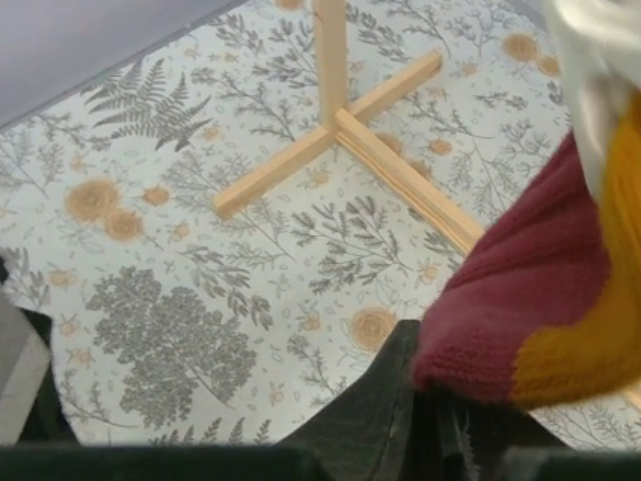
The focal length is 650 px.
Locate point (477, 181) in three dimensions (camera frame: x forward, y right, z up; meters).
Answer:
(0.599, 0.148, 0.055)

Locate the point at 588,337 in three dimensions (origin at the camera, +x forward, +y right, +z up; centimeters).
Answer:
(9.6, 4.2, -1.5)

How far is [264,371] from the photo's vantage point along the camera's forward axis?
529 millimetres

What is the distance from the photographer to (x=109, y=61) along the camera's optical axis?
71.0cm

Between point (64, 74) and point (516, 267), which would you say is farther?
point (64, 74)

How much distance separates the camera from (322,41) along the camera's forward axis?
0.518 metres

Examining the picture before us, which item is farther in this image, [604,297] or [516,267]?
[516,267]

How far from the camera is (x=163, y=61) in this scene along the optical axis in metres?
0.696

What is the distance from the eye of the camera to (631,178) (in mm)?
96

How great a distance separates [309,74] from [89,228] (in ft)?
0.836

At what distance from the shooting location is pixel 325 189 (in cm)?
60.7

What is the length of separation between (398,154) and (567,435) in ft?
0.970

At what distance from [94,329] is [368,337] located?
0.220 meters

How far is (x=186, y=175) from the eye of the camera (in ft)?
2.050

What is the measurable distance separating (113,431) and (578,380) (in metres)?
0.479

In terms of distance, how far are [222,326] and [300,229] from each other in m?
0.108

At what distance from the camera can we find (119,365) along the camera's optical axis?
542 millimetres

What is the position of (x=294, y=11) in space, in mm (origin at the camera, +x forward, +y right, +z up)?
(719, -24, 246)

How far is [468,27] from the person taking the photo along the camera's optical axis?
2.278 feet

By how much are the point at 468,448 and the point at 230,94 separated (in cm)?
62.5

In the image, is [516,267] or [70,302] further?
[70,302]

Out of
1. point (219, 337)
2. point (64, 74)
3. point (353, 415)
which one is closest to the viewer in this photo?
point (353, 415)

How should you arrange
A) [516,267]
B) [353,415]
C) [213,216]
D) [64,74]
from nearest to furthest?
[353,415] → [516,267] → [213,216] → [64,74]
